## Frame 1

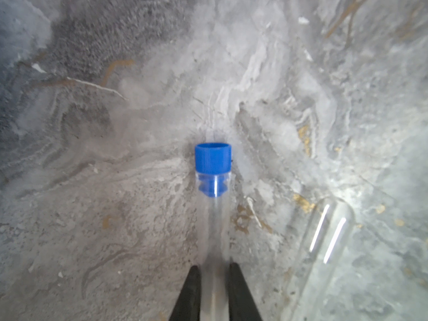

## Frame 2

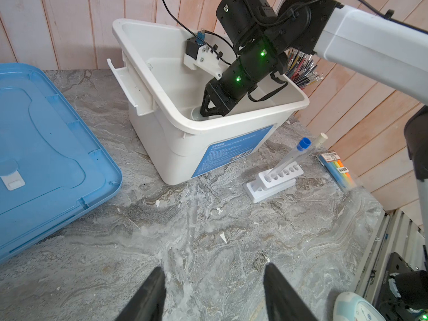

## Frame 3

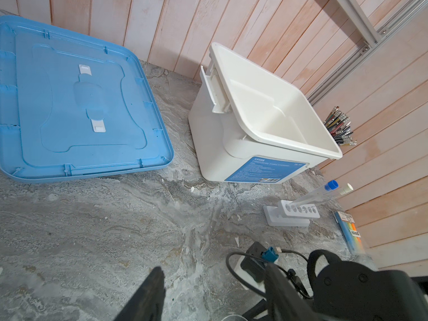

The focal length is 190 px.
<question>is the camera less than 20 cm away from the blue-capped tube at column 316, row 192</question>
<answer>no</answer>
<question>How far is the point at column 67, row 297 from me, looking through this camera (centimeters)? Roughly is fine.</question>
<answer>21 cm</answer>
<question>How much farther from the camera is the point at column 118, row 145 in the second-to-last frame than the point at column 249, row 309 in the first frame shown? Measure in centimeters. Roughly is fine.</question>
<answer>30 cm</answer>
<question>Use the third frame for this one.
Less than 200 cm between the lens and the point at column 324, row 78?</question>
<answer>yes</answer>
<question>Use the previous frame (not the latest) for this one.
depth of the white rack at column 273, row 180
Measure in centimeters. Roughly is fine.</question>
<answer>40 cm</answer>
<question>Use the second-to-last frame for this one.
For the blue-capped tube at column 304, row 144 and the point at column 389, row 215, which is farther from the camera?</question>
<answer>the point at column 389, row 215</answer>
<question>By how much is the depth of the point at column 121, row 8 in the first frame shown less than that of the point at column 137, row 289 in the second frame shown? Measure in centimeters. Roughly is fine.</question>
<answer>16 cm</answer>
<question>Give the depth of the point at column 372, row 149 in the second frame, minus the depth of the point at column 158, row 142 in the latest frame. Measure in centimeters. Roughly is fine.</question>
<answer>25 cm</answer>
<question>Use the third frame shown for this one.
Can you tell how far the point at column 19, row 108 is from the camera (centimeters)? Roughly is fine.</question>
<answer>28 cm</answer>
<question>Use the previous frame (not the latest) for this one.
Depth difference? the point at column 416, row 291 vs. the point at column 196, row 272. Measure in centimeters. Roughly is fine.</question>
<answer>8 cm</answer>
